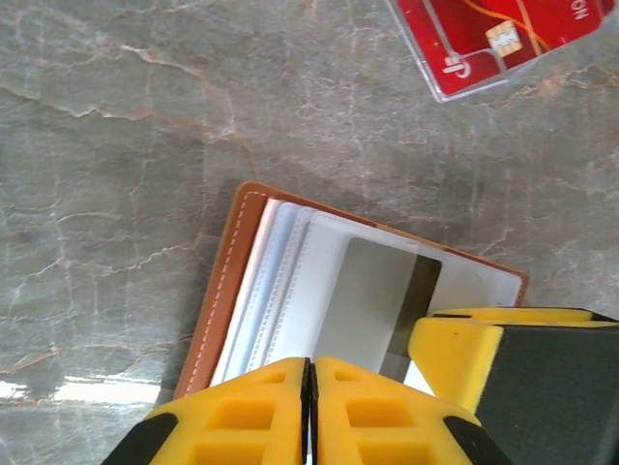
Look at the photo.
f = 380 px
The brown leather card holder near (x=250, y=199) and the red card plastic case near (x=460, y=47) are 10 cm apart.
